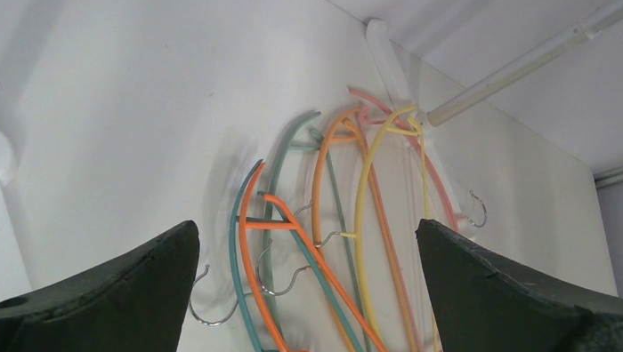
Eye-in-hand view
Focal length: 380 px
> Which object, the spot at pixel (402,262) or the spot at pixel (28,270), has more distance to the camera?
spot at pixel (402,262)
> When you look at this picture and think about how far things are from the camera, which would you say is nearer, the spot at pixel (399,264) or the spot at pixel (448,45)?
spot at pixel (399,264)
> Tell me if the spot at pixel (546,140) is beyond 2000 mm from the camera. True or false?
False
